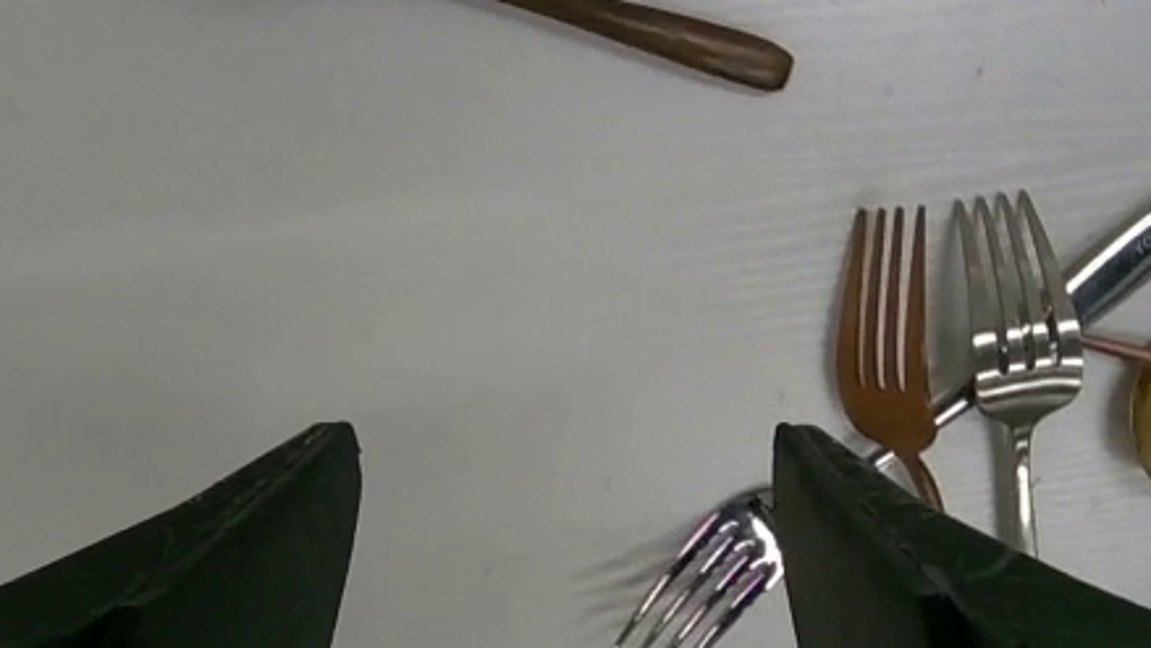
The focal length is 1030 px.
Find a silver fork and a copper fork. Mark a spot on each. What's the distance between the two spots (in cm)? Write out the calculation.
Silver fork: at (1029, 344), depth ≈ 25.5 cm
Copper fork: at (879, 339), depth ≈ 25.8 cm
Offset across the image ≈ 3.7 cm
Depth offset = 25.8 − 25.5 = 0.3 cm
Total distance = √(offset across the image² + depth offset²) = √(3.7² + 0.3²) = 3.7 cm
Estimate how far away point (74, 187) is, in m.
0.249
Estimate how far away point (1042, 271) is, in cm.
25.4
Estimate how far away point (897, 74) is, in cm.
25.0
